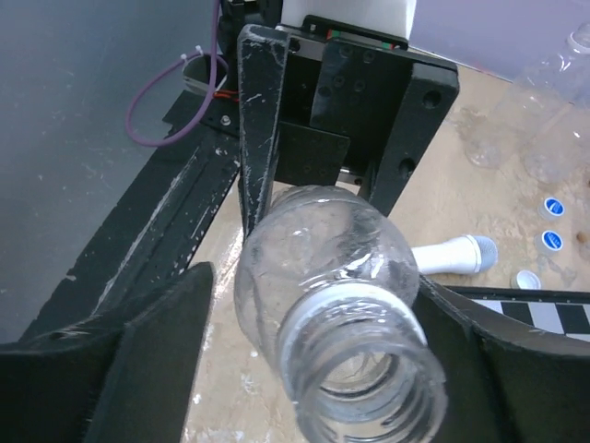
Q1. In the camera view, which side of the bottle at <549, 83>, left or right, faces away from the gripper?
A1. right

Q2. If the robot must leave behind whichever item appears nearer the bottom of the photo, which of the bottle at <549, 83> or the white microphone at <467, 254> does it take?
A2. the bottle

